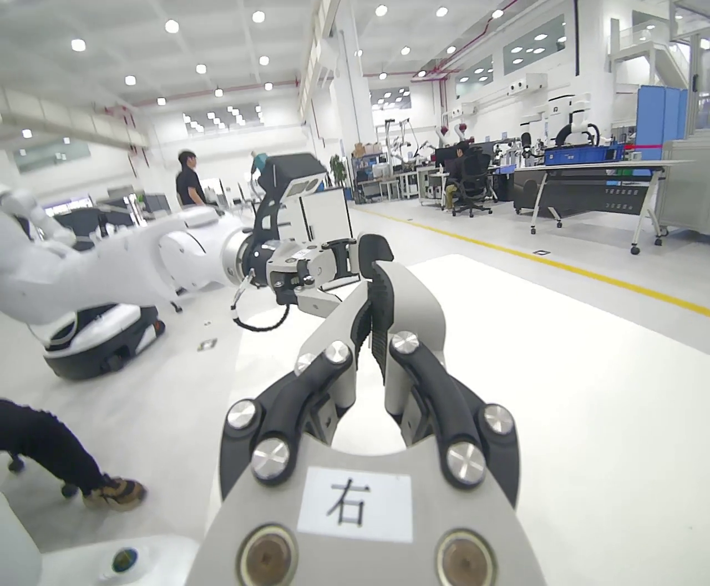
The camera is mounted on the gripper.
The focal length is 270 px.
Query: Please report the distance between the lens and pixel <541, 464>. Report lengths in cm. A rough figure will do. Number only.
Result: 23
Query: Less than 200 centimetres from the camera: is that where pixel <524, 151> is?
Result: nope
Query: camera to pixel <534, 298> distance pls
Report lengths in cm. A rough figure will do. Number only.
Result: 48
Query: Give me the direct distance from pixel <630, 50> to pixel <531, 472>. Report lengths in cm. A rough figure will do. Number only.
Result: 685
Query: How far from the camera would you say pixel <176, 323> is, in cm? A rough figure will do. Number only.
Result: 252
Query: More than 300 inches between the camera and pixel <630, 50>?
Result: nope
